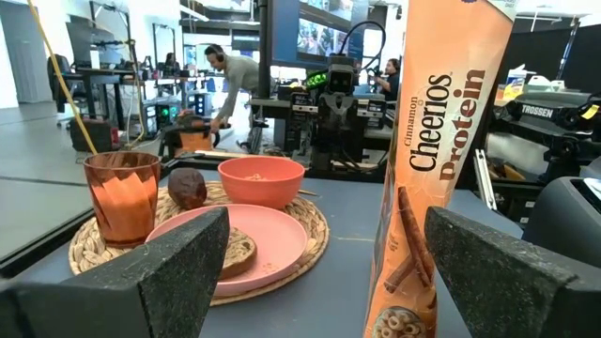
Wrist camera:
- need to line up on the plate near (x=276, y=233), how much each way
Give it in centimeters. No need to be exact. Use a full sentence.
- The lateral and vertical move bringing the gripper in line with the plate is 5cm to the left and 18cm down.
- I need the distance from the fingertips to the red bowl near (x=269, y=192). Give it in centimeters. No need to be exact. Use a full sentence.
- The separation between the fingertips and the red bowl near (x=269, y=192) measures 38cm.
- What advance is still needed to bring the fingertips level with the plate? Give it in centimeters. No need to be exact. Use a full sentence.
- The approach depth from the fingertips to the plate is about 29cm.
